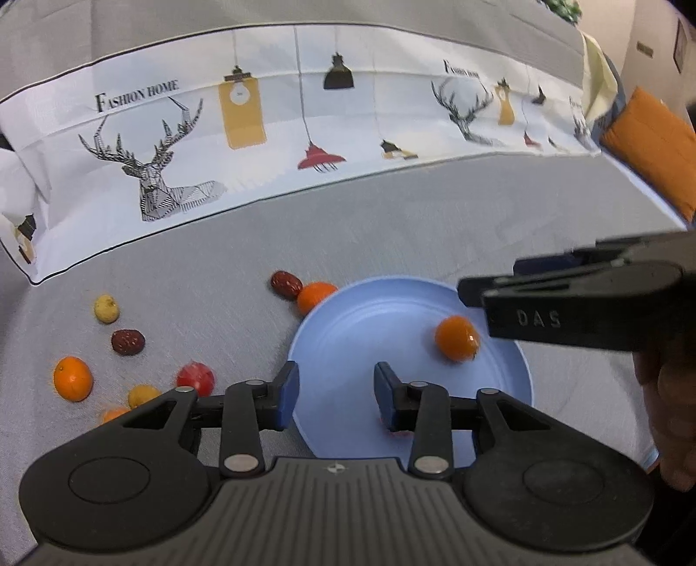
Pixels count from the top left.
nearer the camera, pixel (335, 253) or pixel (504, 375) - Pixel (504, 375).
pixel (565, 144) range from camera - 76.3 cm.
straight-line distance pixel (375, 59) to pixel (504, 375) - 53.4 cm.
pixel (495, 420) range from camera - 7.4 cm.
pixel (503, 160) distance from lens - 57.3 cm.
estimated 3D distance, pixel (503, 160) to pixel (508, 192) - 14.5 cm.
